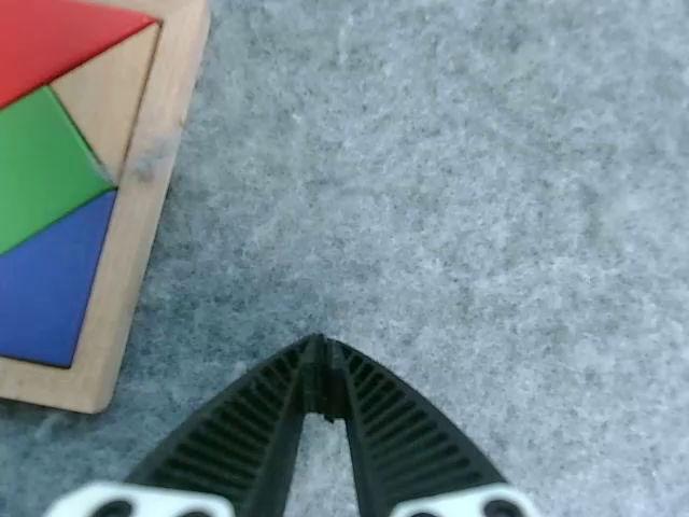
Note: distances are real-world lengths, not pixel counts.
The distance from pixel column 221, row 130 to pixel column 188, row 445 is 9.2 cm.
Along the camera's viewing axis, pixel column 390, row 229 is 14.1 cm out.
In the depth comparison of pixel column 212, row 151 and pixel column 188, row 445, the closer one is pixel column 188, row 445.
From where the picture was taken, pixel column 377, row 235 is about 14.1 cm away.
As far as I can tell, pixel column 529, row 346 is 13.8 cm from the camera.
The depth of pixel column 329, row 311 is 13.7 cm.
